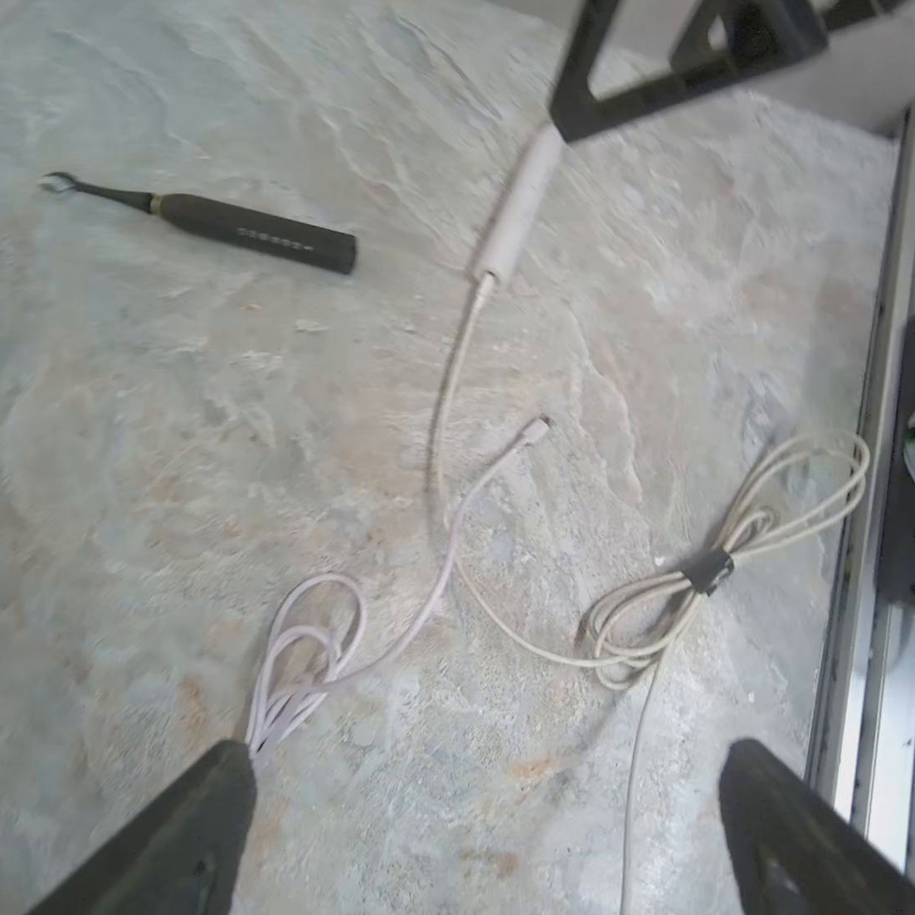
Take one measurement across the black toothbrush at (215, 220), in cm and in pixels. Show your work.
Actual size ≈ 22.9 cm
Opposite edges: (42, 176), (355, 256)
Size in the image = sqrt((355 - 42)^2 + (256 - 176)^2) = 323 px
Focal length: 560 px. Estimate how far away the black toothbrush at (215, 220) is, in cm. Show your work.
Depth = focal length * actual size / size in the image = 560 * 22.9 / 323 = 39.7 cm
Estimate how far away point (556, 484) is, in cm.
33.9
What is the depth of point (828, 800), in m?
0.291
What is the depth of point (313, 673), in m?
0.292
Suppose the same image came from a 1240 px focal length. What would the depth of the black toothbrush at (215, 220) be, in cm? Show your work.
Depth = focal length * actual size / size in the image = 1240 * 22.9 / 323 = 87.9 cm
